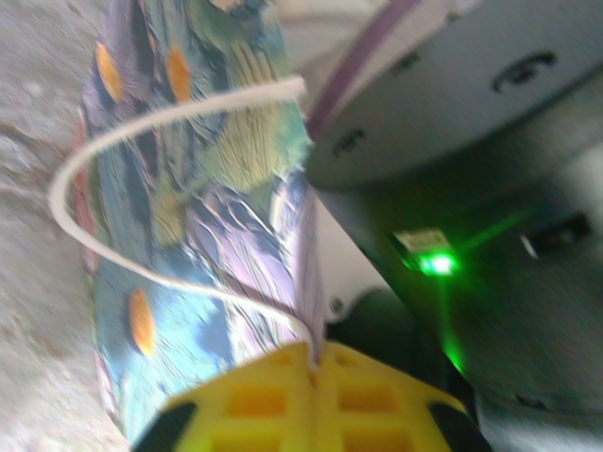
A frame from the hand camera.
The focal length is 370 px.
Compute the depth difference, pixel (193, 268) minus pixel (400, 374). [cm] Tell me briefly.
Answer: Taking pixel (400, 374) as the reference, pixel (193, 268) is farther away by 6.1 centimeters.
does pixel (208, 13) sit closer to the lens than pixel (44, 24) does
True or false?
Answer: True.
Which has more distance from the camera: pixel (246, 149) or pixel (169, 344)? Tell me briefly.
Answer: Checking pixel (169, 344) against pixel (246, 149), the farther from the camera turns out to be pixel (169, 344).
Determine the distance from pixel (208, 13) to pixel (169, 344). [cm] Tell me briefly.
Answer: Straight-line distance, pixel (208, 13) to pixel (169, 344): 13.2 centimeters.
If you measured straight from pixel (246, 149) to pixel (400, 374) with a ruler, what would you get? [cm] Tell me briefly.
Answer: The distance separating pixel (246, 149) and pixel (400, 374) is roughly 6.9 centimeters.
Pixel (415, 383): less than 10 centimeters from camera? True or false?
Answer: True.
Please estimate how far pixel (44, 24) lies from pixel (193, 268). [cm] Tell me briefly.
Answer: The Euclidean distance from pixel (44, 24) to pixel (193, 268) measures 29.2 centimeters.
